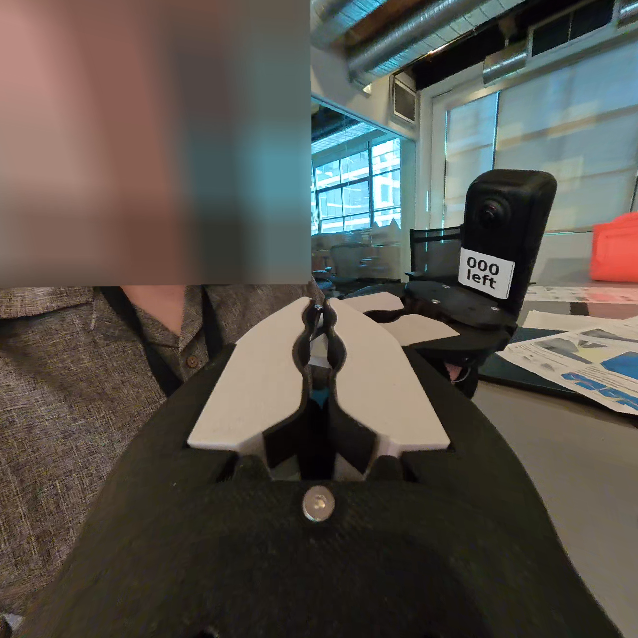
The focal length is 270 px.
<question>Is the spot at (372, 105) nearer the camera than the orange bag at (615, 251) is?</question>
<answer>no</answer>
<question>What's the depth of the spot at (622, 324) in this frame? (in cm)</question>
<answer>about 66.5 cm</answer>
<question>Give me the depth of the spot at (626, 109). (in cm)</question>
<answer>about 313.5 cm</answer>
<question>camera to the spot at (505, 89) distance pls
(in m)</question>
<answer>about 3.727 m</answer>
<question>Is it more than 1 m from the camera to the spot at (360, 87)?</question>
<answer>yes</answer>
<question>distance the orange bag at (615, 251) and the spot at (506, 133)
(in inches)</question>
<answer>about 148.9 in</answer>
